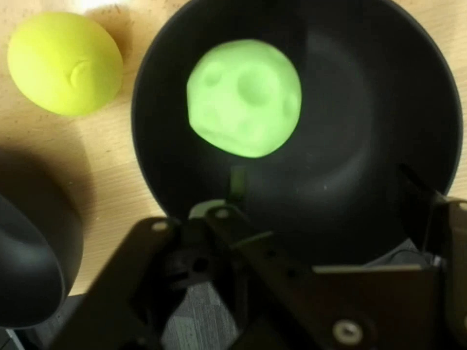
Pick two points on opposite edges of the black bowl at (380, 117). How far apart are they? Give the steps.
True size ~ 16.7 cm
Edges: (133, 131), (461, 131)
Size in the image = 461 - 133 = 328 px
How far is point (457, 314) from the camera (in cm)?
6.9
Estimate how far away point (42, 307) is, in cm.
31.1
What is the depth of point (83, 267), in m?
0.35
